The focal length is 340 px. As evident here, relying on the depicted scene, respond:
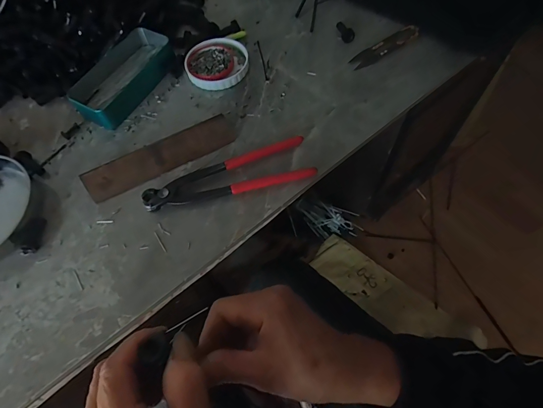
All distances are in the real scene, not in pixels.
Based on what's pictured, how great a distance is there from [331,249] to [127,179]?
2.898 feet

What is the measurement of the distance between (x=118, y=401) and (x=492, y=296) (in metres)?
1.27

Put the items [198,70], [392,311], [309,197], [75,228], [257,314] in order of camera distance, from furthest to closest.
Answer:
[309,197] > [392,311] > [198,70] > [75,228] > [257,314]

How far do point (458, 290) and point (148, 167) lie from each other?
1.13 metres

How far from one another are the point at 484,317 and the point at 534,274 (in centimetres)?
21.3

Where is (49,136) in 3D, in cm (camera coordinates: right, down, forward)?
(-30.4, -9.3, 46.8)

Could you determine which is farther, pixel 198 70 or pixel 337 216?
pixel 337 216

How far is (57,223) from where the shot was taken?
401 mm

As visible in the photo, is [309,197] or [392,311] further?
[309,197]

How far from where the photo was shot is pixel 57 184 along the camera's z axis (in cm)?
42.9

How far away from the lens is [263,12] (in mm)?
566

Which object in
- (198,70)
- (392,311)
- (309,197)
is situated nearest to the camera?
(198,70)

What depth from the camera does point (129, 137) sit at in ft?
1.50

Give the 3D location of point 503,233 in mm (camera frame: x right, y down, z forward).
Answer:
(782, 99, 1154)

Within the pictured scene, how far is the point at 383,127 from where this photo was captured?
42.9 centimetres

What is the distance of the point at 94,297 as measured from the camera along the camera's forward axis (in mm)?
357

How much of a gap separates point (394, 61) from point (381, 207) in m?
0.79

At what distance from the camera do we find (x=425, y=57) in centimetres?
48.3

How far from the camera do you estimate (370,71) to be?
0.49 m

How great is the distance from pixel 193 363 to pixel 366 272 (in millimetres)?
1023

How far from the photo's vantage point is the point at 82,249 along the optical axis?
0.38 meters

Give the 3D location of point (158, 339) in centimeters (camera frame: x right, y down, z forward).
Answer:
(-7.0, 8.4, 21.3)

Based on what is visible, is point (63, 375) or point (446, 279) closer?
point (63, 375)
